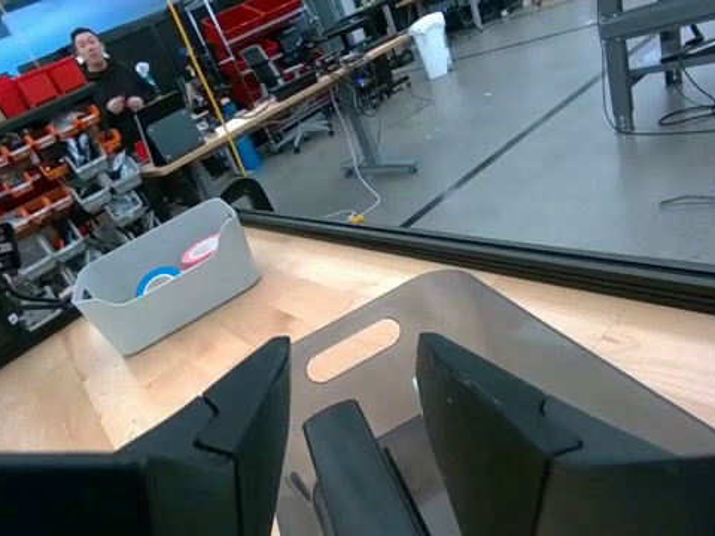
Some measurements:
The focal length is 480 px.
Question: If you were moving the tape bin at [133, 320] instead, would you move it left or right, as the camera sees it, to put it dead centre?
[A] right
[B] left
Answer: A

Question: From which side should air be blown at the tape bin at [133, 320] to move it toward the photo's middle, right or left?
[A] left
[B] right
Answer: A

